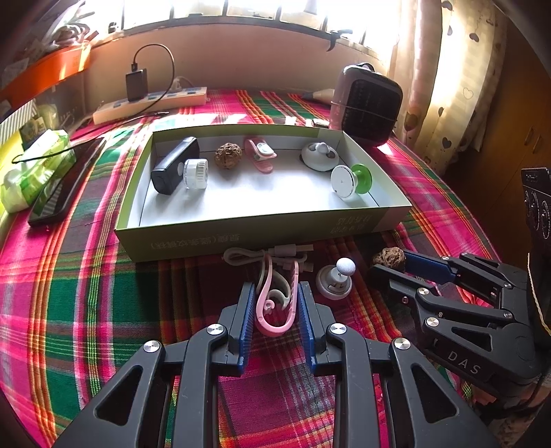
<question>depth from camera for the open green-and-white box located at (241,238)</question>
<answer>137 millimeters</answer>
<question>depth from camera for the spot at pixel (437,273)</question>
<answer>126 millimeters</answer>
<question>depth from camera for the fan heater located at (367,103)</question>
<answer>259 millimeters</answer>
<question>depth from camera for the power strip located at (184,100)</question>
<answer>321 millimeters</answer>
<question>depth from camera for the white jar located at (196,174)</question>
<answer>164 millimeters</answer>
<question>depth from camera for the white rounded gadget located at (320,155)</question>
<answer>228 millimeters</answer>
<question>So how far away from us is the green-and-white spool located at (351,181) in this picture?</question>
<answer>189 millimeters</answer>
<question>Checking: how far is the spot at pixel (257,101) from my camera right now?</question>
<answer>400 millimeters</answer>
